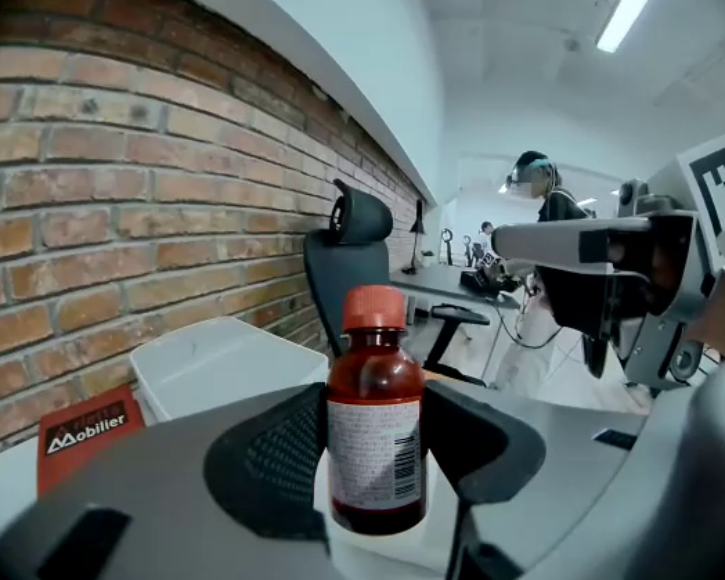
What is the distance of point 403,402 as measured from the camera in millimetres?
71

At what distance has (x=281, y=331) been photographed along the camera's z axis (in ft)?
1.876

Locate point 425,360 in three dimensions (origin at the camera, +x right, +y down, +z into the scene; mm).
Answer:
(265, 302, 843)

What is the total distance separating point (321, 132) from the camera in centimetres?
53.7

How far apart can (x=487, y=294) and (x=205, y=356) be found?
1136 millimetres

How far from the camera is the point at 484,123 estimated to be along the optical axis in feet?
5.745

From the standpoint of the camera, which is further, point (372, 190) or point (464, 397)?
point (372, 190)

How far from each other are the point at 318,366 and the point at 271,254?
1.105ft

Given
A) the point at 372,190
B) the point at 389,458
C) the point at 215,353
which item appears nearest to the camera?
the point at 389,458

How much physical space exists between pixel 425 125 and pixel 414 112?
0.307m

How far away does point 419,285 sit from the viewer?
1.086 metres

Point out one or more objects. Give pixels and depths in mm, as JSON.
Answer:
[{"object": "red cap", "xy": [375, 307], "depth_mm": 87}]

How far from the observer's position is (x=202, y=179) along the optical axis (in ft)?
0.977

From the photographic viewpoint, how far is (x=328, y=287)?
17.50 inches

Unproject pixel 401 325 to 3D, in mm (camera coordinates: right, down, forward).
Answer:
(17, 16, 90)

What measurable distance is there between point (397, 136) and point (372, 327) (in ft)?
2.981

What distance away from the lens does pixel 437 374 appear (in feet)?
2.359

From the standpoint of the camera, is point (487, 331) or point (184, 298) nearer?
point (184, 298)
